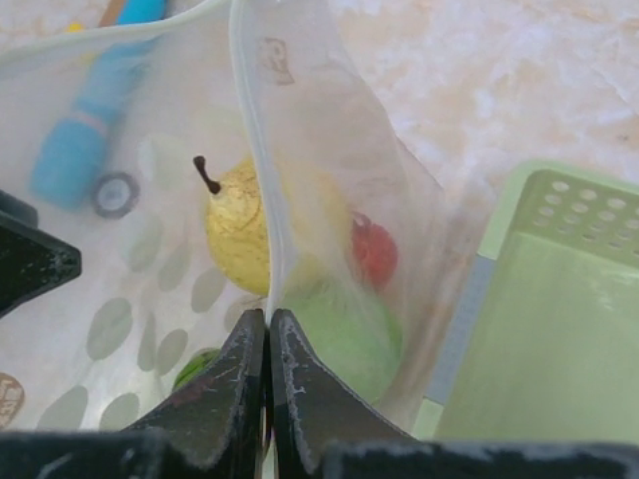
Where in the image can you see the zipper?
[253,116]

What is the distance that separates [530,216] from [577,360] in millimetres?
93

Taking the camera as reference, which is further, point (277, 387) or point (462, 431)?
point (462, 431)

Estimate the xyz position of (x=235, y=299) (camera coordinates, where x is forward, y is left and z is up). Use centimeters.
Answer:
(40.6, 5.9, -4.2)

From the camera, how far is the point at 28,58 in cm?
18.9

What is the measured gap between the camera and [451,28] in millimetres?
463

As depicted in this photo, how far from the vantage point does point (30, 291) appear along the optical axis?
211 millimetres

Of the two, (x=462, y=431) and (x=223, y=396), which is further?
(x=462, y=431)

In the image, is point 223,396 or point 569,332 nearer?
point 223,396

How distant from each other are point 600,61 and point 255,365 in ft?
1.395

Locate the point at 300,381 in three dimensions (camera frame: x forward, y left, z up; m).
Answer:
(0.095, 0.003, -0.023)

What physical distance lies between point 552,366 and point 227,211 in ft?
0.749

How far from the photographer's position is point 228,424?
7.6cm

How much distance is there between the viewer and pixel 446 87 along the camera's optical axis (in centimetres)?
44.5

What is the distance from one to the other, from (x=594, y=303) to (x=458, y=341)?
0.128 meters

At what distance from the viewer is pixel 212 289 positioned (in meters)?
0.409

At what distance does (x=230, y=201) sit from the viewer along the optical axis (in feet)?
0.882

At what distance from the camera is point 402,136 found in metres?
0.435
